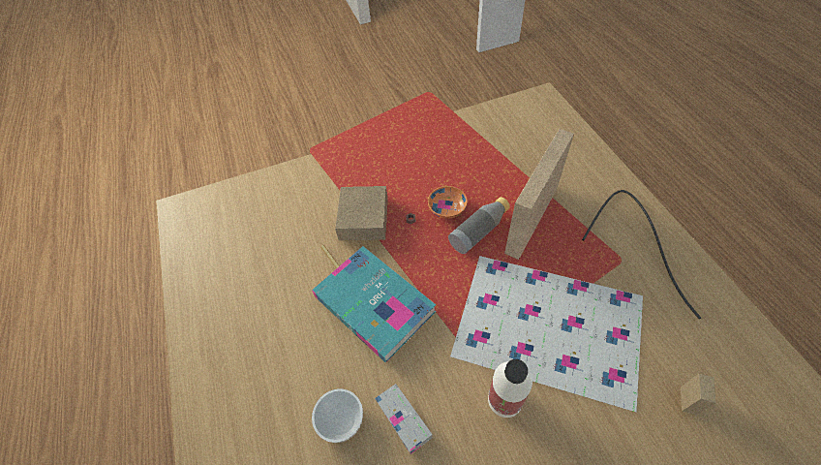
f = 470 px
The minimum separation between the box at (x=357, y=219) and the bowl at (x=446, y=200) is 9 cm.
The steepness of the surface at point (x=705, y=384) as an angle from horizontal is 1°.
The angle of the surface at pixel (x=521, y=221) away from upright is 0°.
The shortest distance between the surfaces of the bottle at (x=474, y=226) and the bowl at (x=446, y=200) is 2 cm.
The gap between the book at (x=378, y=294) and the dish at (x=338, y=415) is 7 cm.
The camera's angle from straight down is 36°.
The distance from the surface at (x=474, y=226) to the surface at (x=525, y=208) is 13 cm.
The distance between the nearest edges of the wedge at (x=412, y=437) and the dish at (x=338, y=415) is 3 cm.
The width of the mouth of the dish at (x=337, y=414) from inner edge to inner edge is 7 cm.
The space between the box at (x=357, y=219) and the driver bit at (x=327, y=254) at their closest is 3 cm.
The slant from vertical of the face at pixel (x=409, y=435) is 77°.
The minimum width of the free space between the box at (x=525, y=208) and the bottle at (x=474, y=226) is 3 cm.
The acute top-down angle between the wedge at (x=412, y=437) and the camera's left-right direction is 55°.
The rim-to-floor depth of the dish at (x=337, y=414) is 3 cm.
